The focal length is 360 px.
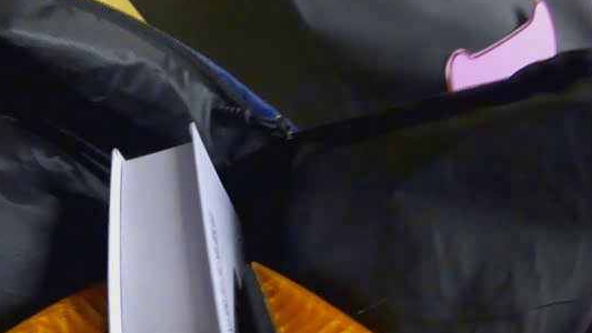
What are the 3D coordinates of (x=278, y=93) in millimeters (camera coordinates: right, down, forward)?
(-23, -118, 497)

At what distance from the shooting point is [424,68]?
48.8 cm

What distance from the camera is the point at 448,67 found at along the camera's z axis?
19.41 inches

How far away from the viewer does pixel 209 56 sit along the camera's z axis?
0.44 metres

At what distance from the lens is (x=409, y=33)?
45.1 cm

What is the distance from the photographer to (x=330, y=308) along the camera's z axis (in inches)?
4.56

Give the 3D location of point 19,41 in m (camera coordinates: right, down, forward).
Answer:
(-0.084, -0.044, 0.078)

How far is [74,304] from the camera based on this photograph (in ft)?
0.30

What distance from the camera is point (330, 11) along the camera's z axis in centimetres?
41.5

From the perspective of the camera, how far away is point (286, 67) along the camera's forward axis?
1.523 ft

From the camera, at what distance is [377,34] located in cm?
44.3

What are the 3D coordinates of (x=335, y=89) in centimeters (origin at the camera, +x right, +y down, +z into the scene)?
(6.2, -12.4, 50.0)
